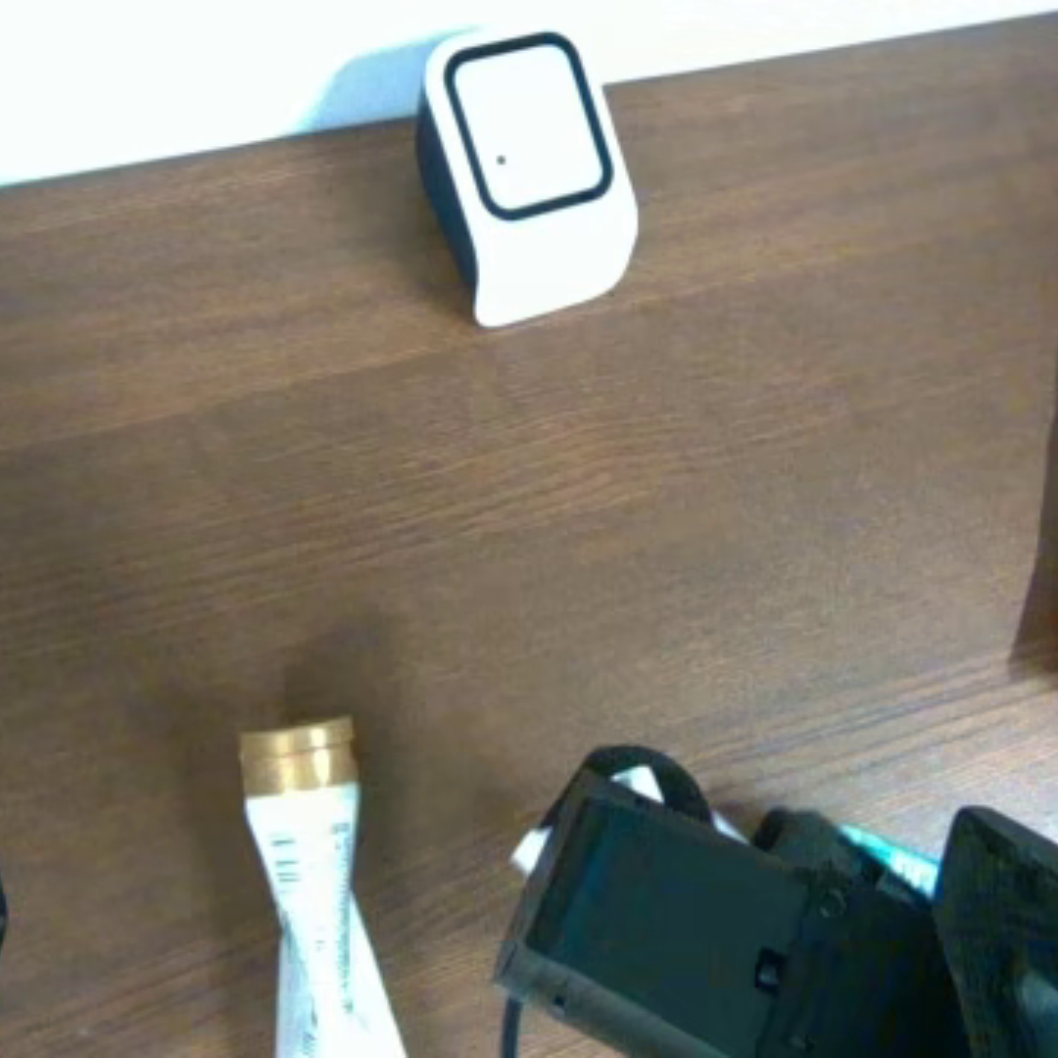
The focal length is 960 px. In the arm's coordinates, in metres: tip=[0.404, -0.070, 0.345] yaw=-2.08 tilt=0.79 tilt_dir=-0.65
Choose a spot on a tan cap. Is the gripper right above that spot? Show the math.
Tan cap: at (292, 759)
Spot straight below the gripper: (361, 857)
Offset right in the image ≈ -0.031 m
Offset up in the image ≈ 0.038 m
Image right, in the arm's axes = (cos(yaw), sin(yaw)) = (cos(-2.08), sin(-2.08)) = (-0.487, -0.873)
Image up, in the arm's axes = (-sin(yaw), cos(yaw)) = (0.873, -0.487)
Move = offset right * image right + offset up * image up = -0.031 * (-0.487, -0.873) + 0.038 * (0.873, -0.487) = (0.048, 0.009) m
Goal = tip + move = (0.404, -0.070) + (0.048, 0.009) = (0.452, -0.061) m
Length of the move = sqrt(0.048^2 + 0.009^2) = 0.049 m
Lined up (within 0.02 m)? 0.049 >= 0.02, so no
